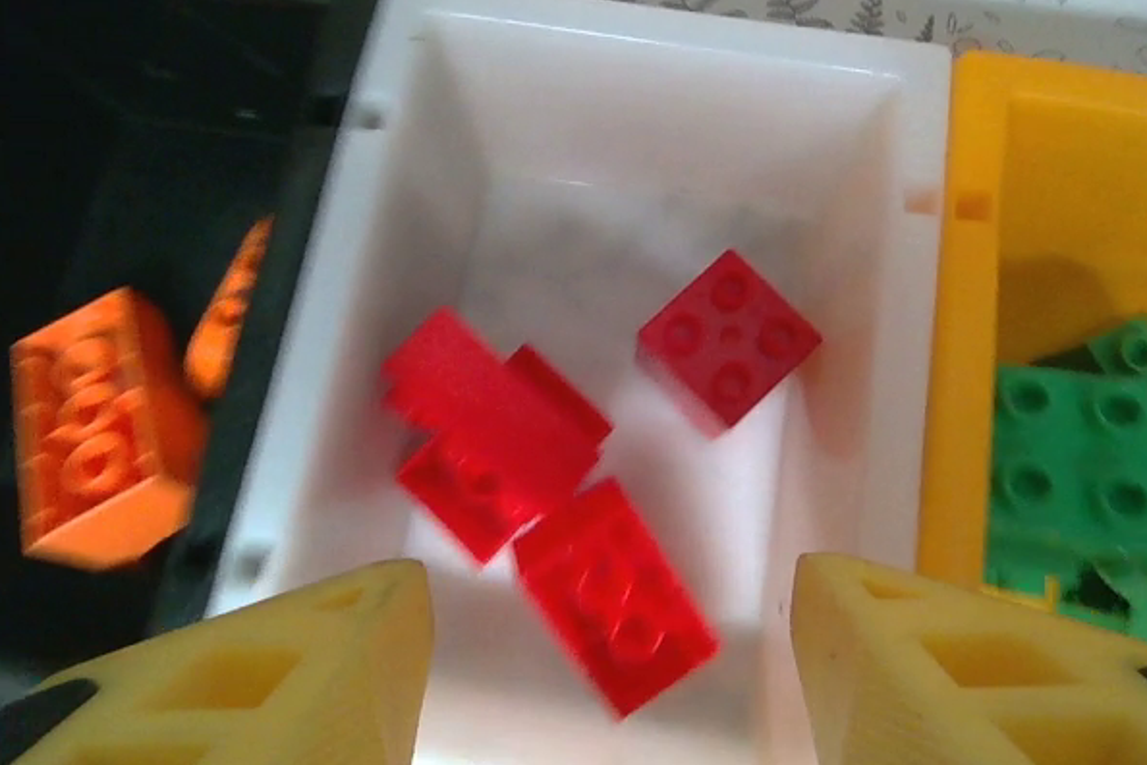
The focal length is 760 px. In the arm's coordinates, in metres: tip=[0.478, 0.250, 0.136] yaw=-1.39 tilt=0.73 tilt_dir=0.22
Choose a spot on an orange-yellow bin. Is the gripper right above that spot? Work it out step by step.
Orange-yellow bin: at (1080, 194)
Where the gripper would land: (623, 563)
Gap right in the picture ≈ 0.112 m
Gap up in the picture ≈ 0.082 m
Picture right, in the arm's axes = (cos(yaw), sin(yaw)) = (cos(-1.39), sin(-1.39)) = (0.180, -0.984)
Picture up, in the arm's axes = (-sin(yaw), cos(yaw)) = (0.984, 0.180)
Move = gap right × picture right + gap up × picture up = 0.112 × (0.180, -0.984) + 0.082 × (0.984, 0.180) = (0.101, -0.095) m
Goal = tip + move = (0.478, 0.250) + (0.101, -0.095) = (0.579, 0.155) m
Distance to move = √(0.101² + (-0.095)²) = 0.139 m
Lined up (within 0.02 m)? 0.139 ≥ 0.02, so no
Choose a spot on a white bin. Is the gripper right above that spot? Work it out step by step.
White bin: at (551, 155)
Where the gripper would land: (623, 563)
Gap right in the picture ≈ -0.018 m
Gap up in the picture ≈ 0.109 m
Picture right, in the arm's axes = (cos(yaw), sin(yaw)) = (cos(-1.39), sin(-1.39)) = (0.180, -0.984)
Picture up, in the arm's axes = (-sin(yaw), cos(yaw)) = (0.984, 0.180)
Move = gap right × picture right + gap up × picture up = -0.018 × (0.180, -0.984) + 0.109 × (0.984, 0.180) = (0.104, 0.037) m
Goal = tip + move = (0.478, 0.250) + (0.104, 0.037) = (0.582, 0.287) m
Distance to move = √(0.104² + 0.037²) = 0.110 m
Lined up (within 0.02 m)? 0.110 ≥ 0.02, so no
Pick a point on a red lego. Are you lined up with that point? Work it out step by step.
Red lego: at (599, 576)
Where the gripper would land: (623, 563)
Gap right in the picture ≈ -0.006 m
Gap up in the picture ≈ -0.003 m
Picture right, in the arm's axes = (cos(yaw), sin(yaw)) = (cos(-1.39), sin(-1.39)) = (0.180, -0.984)
Picture up, in the arm's axes = (-sin(yaw), cos(yaw)) = (0.984, 0.180)
Move = gap right × picture right + gap up × picture up = -0.006 × (0.180, -0.984) + (-0.003) × (0.984, 0.180) = (-0.004, 0.005) m
Goal = tip + move = (0.478, 0.250) + (-0.004, 0.005) = (0.474, 0.255) m
Distance to move = √((-0.004)² + 0.005²) = 0.006 m
Lined up (within 0.02 m)? 0.006 < 0.02, so yes
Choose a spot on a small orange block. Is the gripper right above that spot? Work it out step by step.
Small orange block: at (109, 422)
Where the gripper would land: (623, 563)
Gap right in the picture ≈ -0.130 m
Gap up in the picture ≈ 0.036 m
Picture right, in the arm's axes = (cos(yaw), sin(yaw)) = (cos(-1.39), sin(-1.39)) = (0.180, -0.984)
Picture up, in the arm's axes = (-sin(yaw), cos(yaw)) = (0.984, 0.180)
Move = gap right × picture right + gap up × picture up = -0.130 × (0.180, -0.984) + 0.036 × (0.984, 0.180) = (0.012, 0.134) m
Goal = tip + move = (0.478, 0.250) + (0.012, 0.134) = (0.490, 0.384) m
Distance to move = √(0.012² + 0.134²) = 0.135 m
Lined up (within 0.02 m)? 0.135 ≥ 0.02, so no
